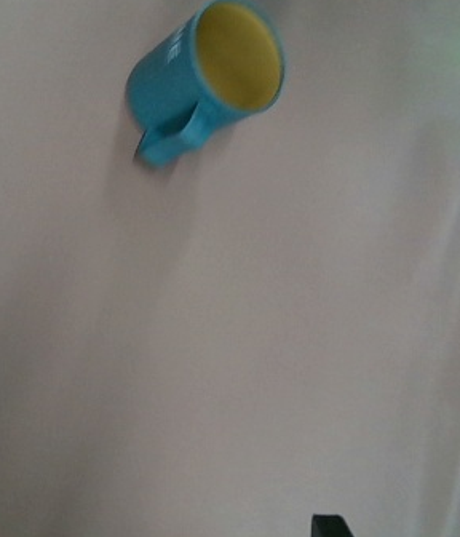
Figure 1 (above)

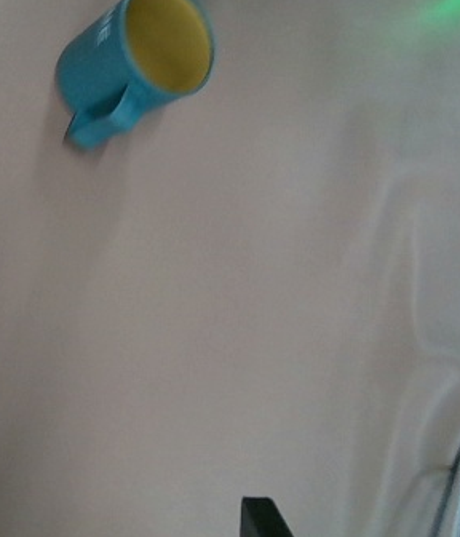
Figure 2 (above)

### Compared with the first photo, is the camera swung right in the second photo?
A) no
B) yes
B

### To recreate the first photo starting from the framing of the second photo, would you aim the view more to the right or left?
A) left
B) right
A

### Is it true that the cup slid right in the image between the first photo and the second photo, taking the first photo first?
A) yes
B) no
B

